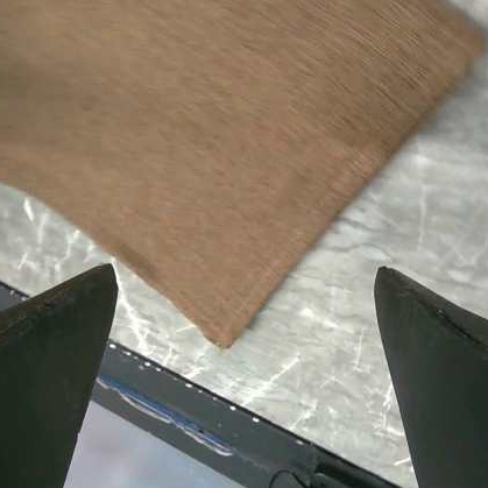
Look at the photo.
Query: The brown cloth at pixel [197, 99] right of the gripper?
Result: no
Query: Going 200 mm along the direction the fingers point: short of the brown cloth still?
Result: no
